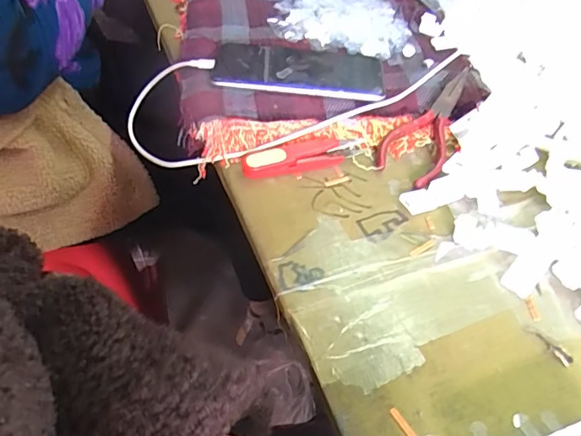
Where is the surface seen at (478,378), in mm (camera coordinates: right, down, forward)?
(115, 99, 293)

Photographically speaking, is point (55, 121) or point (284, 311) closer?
point (284, 311)

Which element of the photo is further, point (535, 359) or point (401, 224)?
point (401, 224)

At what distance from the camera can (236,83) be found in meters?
0.43

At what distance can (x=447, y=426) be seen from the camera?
0.903ft

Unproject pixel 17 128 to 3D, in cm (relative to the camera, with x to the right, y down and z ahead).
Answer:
(-29.3, -9.6, 51.3)

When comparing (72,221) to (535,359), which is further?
(72,221)

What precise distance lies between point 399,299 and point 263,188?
13.9cm

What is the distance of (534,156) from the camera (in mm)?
420

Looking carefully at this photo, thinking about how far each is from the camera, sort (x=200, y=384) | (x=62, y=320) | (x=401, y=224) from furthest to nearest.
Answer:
(x=401, y=224), (x=62, y=320), (x=200, y=384)

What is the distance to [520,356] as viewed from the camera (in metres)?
0.30

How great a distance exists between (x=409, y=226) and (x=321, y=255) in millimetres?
77

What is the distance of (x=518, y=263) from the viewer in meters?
0.35

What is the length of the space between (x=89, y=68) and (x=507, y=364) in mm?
599

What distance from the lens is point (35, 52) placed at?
0.46 m

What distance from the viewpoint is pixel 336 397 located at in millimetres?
284

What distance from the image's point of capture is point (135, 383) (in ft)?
0.71

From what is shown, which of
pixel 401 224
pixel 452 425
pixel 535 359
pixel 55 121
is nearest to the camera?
pixel 452 425

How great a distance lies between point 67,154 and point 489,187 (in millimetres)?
467

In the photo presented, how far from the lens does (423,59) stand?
499 mm

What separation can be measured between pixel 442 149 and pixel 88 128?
0.42m

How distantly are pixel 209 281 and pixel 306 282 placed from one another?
0.92m

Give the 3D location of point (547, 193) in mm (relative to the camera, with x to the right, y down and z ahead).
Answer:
(211, -20, 393)
